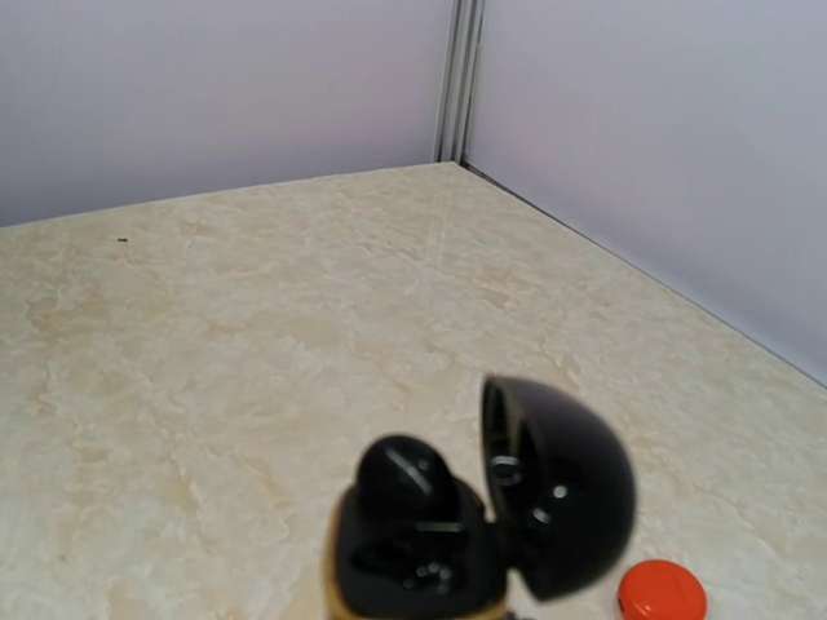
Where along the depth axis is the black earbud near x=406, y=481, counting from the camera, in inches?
3.5 inches
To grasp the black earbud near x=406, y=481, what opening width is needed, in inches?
0.5 inches
